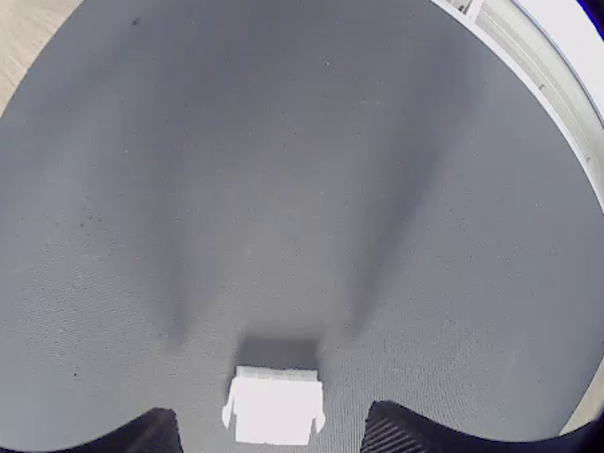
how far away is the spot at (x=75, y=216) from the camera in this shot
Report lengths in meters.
0.101
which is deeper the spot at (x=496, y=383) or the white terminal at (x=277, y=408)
spot at (x=496, y=383)
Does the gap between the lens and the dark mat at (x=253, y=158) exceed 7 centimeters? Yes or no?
Yes
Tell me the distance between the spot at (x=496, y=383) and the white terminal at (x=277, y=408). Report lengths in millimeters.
91
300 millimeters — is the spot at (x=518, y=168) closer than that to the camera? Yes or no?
Yes
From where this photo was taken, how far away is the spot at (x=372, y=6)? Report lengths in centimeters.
11.2
